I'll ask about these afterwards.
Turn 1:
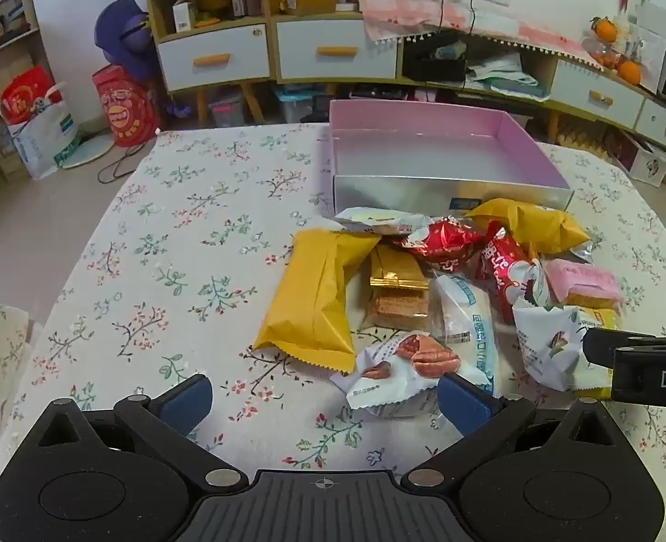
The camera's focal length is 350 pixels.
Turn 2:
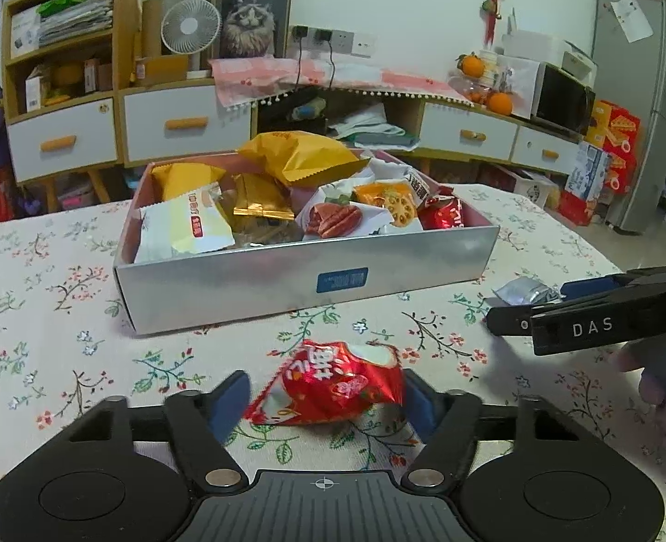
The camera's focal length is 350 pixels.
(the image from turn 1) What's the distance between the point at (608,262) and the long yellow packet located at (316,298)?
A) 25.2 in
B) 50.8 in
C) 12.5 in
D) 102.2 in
C
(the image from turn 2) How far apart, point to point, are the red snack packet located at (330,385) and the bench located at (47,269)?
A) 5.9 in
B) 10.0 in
B
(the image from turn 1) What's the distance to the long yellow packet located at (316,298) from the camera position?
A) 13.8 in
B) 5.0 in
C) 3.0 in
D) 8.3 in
D
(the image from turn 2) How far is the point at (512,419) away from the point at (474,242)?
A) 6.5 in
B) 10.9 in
A
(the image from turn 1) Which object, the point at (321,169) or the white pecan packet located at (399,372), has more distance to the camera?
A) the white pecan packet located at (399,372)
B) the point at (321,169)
B
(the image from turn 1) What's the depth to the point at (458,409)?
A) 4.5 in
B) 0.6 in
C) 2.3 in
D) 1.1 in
A
